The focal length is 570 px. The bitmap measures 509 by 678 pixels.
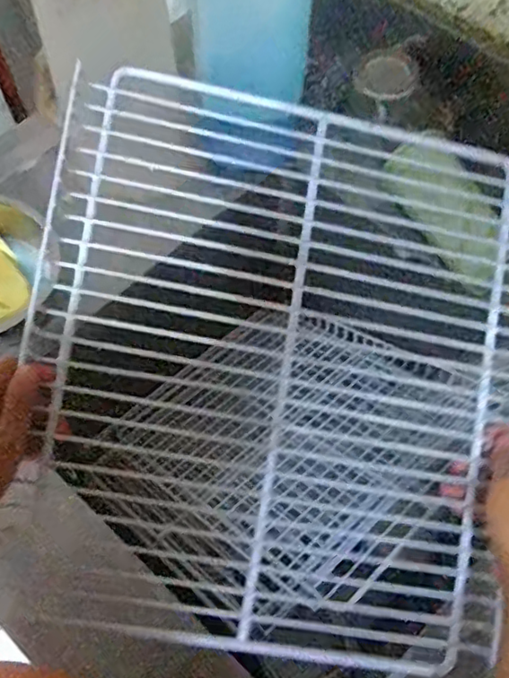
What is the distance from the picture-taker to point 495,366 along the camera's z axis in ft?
1.509

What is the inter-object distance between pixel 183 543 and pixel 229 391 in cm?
11.8

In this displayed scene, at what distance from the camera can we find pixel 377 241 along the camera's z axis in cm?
47.3

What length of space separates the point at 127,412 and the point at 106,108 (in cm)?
23.1

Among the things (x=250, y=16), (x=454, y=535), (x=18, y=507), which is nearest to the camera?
(x=18, y=507)

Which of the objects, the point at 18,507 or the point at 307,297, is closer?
the point at 18,507

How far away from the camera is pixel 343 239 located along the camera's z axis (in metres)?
0.467

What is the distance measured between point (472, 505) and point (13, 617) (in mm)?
350

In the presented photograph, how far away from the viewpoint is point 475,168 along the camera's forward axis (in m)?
0.503

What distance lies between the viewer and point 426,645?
0.406m

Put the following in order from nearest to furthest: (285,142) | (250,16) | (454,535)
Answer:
(454,535) → (285,142) → (250,16)

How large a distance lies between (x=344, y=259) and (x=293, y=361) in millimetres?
93

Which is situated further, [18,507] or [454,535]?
[454,535]

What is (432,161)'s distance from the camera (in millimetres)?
496

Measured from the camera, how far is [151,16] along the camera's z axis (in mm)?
579

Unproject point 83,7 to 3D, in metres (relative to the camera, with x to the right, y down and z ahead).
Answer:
(-0.152, -0.287, 0.554)

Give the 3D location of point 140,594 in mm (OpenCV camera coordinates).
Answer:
(-82, 184, 383)

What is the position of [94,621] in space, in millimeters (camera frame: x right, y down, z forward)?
(-112, 199, 370)

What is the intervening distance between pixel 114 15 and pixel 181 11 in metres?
0.062

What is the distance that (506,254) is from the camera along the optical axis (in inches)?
18.91

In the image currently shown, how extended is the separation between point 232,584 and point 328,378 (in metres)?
0.172

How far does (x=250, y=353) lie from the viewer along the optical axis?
1.425 ft

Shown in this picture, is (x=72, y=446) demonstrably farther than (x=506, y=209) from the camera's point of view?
No
